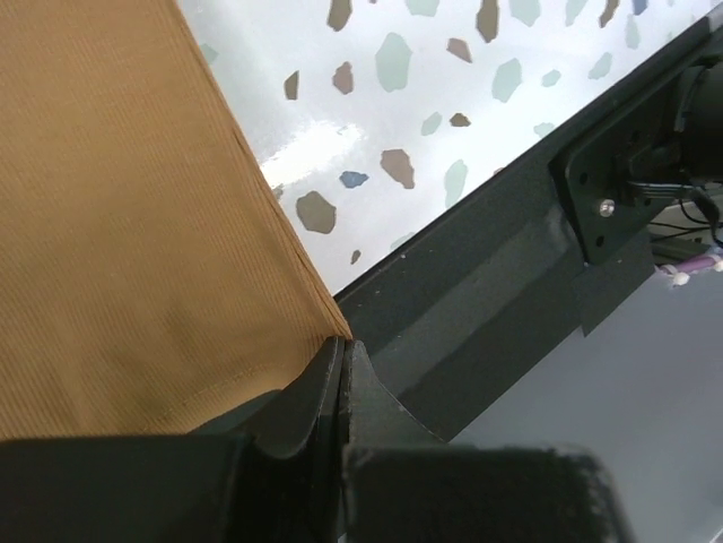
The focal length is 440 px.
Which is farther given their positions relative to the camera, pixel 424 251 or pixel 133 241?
pixel 424 251

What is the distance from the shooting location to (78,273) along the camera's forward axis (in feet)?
0.452

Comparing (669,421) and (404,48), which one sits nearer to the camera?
(404,48)

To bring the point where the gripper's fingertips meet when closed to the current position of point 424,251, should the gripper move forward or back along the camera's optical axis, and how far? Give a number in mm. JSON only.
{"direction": "forward", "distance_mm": 54}

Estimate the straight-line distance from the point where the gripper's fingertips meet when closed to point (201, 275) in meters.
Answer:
0.055

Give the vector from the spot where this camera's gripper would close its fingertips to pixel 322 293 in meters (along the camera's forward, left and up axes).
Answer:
(0.005, 0.008, 0.018)

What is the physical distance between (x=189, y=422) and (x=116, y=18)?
0.441 ft

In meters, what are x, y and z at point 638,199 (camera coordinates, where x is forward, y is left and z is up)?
(0.238, -0.147, 0.041)

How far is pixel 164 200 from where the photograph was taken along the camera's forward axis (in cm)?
14.3

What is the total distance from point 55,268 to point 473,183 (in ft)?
0.550

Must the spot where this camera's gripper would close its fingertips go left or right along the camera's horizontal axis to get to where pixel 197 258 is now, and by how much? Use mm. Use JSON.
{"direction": "left", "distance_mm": 50}

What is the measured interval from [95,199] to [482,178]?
6.22 inches

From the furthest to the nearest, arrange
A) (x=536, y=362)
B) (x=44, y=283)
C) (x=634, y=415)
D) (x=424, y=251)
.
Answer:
(x=634, y=415) > (x=536, y=362) > (x=424, y=251) > (x=44, y=283)

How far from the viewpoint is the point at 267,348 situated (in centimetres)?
16.3

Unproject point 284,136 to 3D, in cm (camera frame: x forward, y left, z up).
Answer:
(16.3, 3.1, 5.1)

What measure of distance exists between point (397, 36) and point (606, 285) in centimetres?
18.9

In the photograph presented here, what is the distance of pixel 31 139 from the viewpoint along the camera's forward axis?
0.414 ft

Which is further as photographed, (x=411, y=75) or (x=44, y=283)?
(x=411, y=75)

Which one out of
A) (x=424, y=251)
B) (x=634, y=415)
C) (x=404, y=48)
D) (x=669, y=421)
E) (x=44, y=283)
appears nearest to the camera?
(x=44, y=283)

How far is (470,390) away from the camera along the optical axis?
0.238 metres

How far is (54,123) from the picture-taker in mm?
128

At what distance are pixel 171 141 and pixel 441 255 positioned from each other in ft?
0.403

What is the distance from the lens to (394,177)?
7.38 inches

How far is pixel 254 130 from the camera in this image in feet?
0.518

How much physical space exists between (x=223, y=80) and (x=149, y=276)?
0.070 meters

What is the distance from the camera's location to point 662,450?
359 millimetres

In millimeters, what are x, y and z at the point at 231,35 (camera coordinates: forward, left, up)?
(146, 46, 80)
